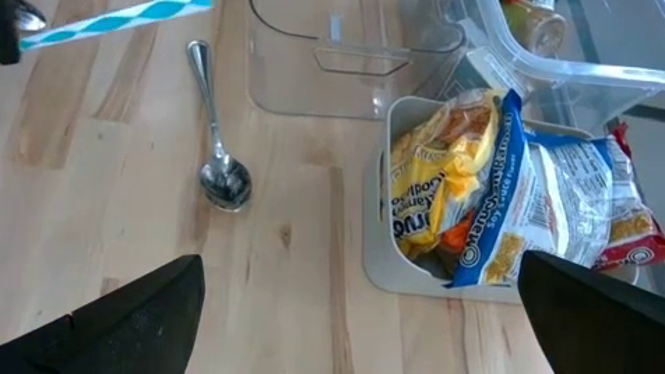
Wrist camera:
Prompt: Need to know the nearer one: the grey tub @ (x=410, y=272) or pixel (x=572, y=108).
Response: grey tub @ (x=410, y=272)

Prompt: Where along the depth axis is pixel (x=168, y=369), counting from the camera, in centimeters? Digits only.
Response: 8.6

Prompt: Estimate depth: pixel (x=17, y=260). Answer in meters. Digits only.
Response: 0.303

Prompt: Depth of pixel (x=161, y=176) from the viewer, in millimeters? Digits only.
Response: 357

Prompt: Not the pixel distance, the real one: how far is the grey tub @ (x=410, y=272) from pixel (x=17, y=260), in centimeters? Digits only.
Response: 26.7

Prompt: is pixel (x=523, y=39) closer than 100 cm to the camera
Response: yes

